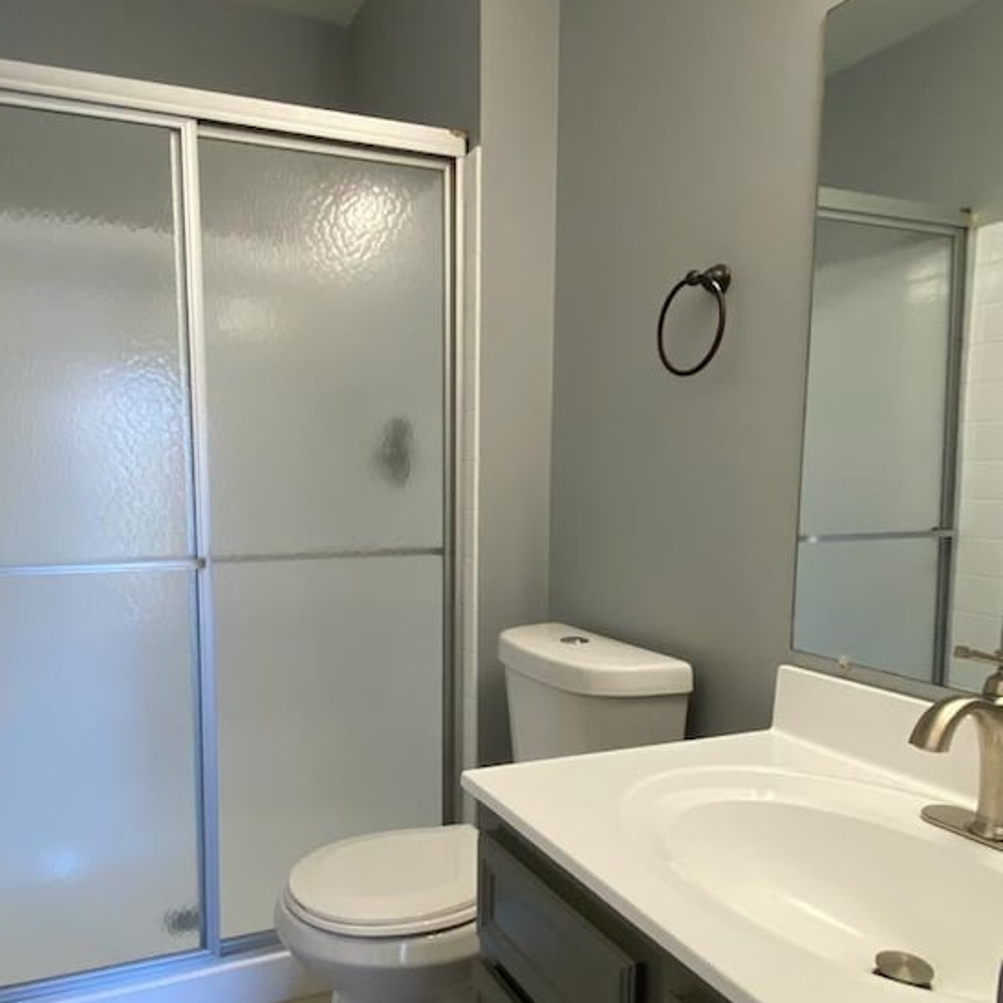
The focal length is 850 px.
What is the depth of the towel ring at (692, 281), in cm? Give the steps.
Edges: (697, 269), (685, 380)
Actual size ≈ 18.8 cm
Size in the image = √((697 − 685)² + (380 − 269)²) = 112 px
Distance = focal length × actual size / size in the image = 850 × 18.8 / 112 = 142.7 cm
